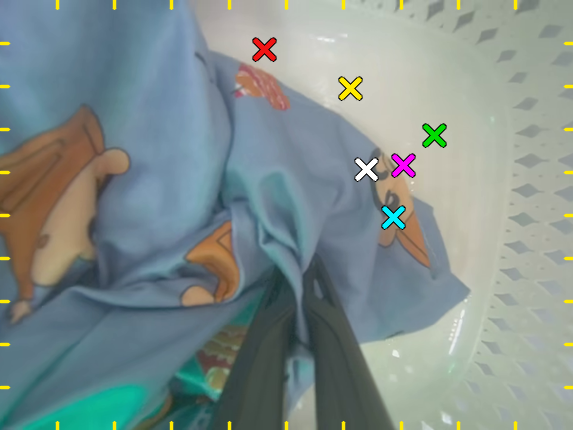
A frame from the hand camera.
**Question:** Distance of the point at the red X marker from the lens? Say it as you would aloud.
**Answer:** thirteen centimetres

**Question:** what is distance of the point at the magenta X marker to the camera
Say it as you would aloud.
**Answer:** fifteen centimetres

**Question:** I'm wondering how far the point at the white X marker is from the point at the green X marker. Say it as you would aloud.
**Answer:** four centimetres

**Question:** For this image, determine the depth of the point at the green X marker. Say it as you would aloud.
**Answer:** fifteen centimetres

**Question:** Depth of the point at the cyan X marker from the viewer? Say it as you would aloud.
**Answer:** fourteen centimetres

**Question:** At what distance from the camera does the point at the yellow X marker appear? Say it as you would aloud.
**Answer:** fourteen centimetres

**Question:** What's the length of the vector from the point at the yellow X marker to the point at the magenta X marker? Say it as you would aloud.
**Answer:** five centimetres

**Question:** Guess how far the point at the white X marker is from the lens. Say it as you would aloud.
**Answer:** fourteen centimetres

